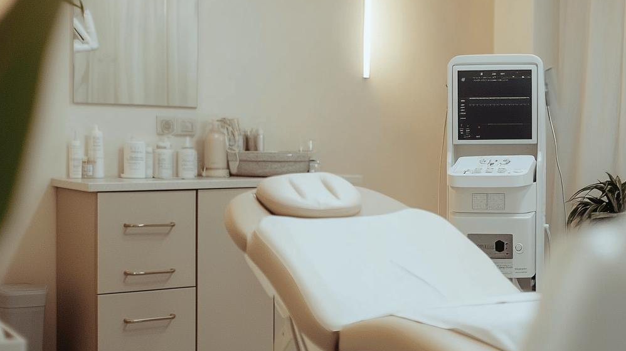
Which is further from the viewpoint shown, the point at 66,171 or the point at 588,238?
the point at 66,171

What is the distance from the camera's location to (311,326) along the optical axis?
183cm

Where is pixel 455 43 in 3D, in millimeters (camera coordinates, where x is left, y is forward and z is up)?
(-894, 4799, 826)

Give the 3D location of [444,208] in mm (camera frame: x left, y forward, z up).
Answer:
(-788, 4621, -196)

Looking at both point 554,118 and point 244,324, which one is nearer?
point 244,324

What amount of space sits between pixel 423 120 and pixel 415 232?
89.4 inches

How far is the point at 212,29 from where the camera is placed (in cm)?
395

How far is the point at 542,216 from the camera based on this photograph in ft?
12.0

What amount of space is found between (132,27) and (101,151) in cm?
62

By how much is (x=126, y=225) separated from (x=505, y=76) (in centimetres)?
196

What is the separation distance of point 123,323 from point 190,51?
1.38 m

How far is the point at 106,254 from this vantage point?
3.19 metres

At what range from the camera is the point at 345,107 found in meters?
4.38

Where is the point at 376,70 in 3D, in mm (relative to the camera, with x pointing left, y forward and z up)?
(-372, 4503, 613)

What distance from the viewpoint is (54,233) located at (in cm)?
362

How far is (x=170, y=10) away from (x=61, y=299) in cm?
144

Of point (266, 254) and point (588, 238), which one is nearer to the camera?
point (588, 238)

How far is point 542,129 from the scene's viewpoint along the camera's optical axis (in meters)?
3.82

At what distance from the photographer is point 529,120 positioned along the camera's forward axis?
3.81 meters

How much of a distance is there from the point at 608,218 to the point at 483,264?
6.12 ft

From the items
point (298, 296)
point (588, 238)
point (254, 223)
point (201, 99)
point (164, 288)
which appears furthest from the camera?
point (201, 99)

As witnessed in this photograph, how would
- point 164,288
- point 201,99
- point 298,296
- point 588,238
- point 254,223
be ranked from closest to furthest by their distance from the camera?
point 588,238, point 298,296, point 254,223, point 164,288, point 201,99

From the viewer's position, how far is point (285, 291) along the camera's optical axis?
2.00m
